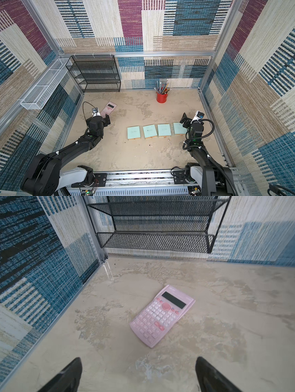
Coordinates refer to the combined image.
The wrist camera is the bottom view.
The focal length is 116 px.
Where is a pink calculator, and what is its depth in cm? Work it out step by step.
Location: (161, 317)
Edge pixels: (138, 337), (182, 292)
Size in pixels = sqrt((182 - 138)**2 + (337 - 292)**2) = 63 px
Actual size ~ 15.1 cm
Depth = focal length * actual size / size in pixels = 116 * 15.1 / 63 = 27.8 cm
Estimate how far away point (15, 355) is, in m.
0.279
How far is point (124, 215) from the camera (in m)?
0.385
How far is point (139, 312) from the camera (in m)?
0.285
